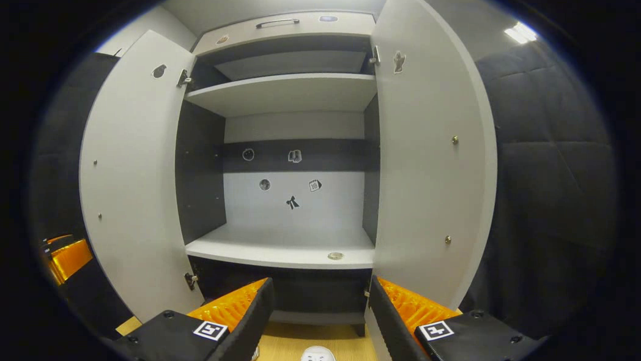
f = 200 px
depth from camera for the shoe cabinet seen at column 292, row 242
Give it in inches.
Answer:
The depth is 18.7 inches.
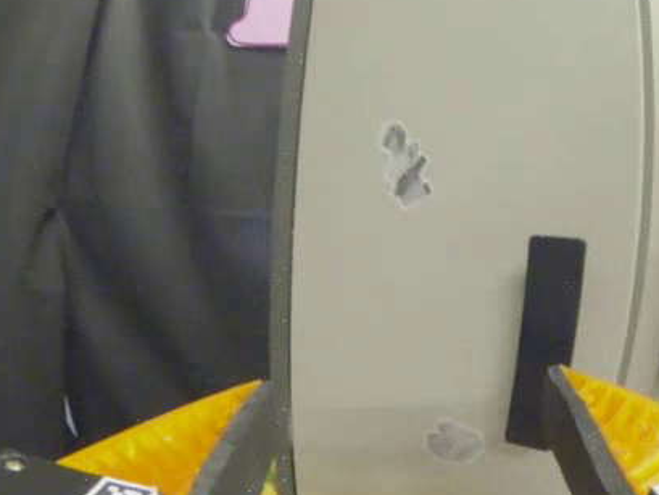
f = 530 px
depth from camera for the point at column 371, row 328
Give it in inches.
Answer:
The depth is 15.0 inches.
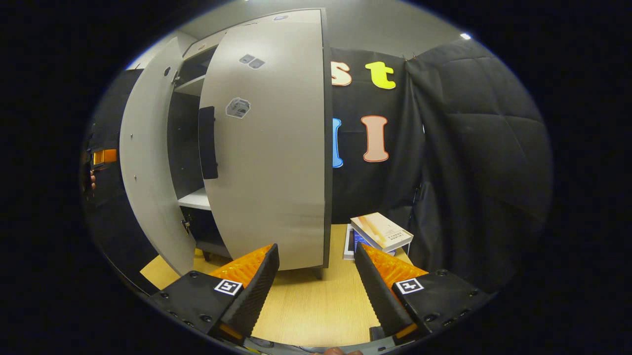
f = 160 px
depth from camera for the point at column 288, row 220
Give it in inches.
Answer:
The depth is 12.8 inches.
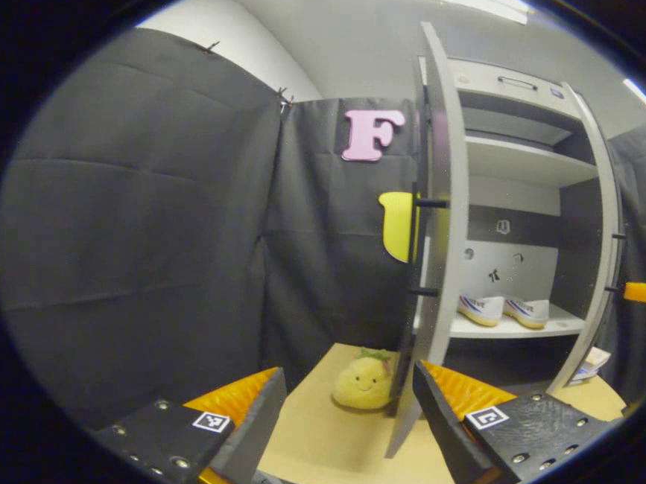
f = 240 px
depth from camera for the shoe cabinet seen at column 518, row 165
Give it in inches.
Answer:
The depth is 17.7 inches.
